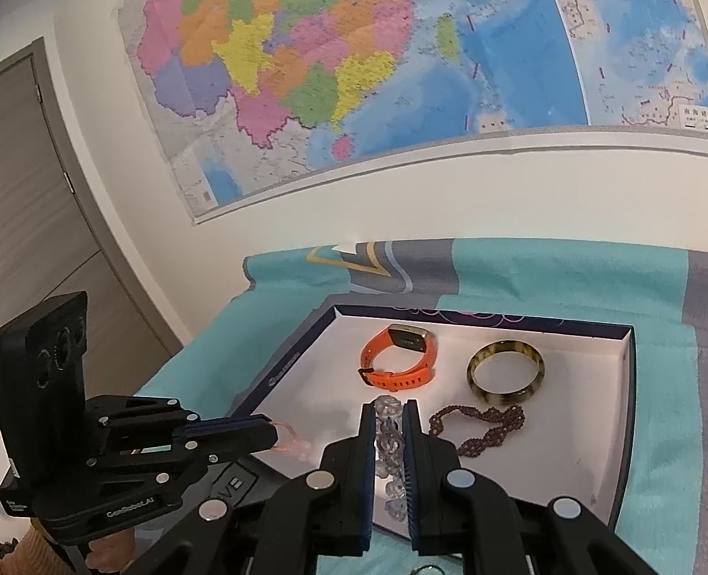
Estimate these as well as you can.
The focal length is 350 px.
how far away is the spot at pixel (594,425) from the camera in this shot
Around 172 mm.
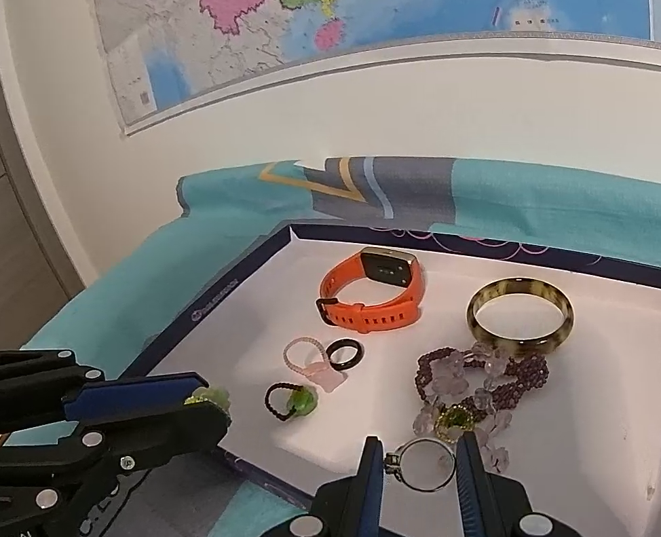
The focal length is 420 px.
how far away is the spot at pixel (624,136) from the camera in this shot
Around 247 mm.
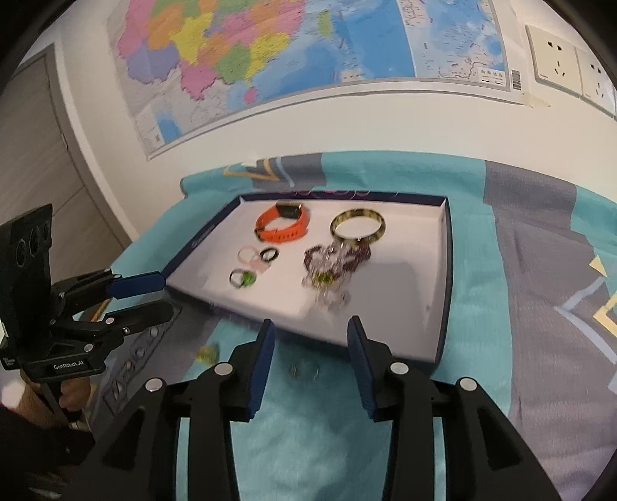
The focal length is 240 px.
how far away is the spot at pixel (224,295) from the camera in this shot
Around 239 mm.
